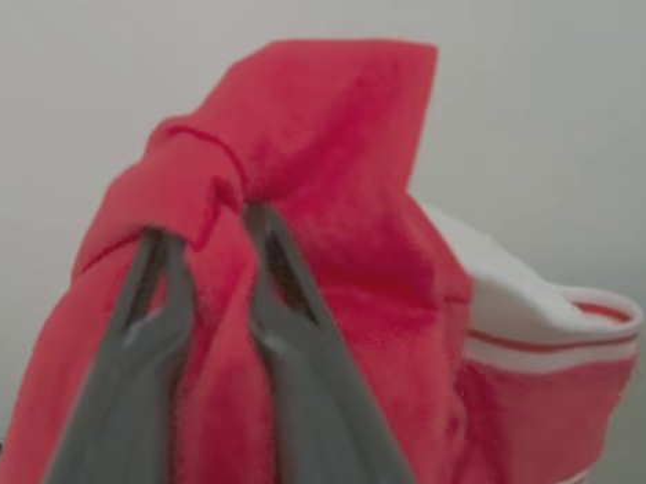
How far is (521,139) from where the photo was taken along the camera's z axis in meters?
0.517

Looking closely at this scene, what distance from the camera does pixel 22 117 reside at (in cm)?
52.8

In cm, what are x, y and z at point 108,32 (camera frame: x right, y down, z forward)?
(-15.7, -15.3, 47.2)

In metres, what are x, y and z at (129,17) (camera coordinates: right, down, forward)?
(-0.139, -0.161, 0.464)

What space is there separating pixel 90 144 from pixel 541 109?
348mm

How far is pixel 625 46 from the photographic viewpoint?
465 millimetres

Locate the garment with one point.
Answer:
(333,170)

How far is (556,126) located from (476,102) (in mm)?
60

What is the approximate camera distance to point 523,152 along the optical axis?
20.60 inches

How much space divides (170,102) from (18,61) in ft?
0.411

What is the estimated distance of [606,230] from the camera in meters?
0.569

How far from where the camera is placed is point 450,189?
54.7 centimetres

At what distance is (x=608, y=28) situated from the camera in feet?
1.500

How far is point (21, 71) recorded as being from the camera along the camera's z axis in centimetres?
49.8
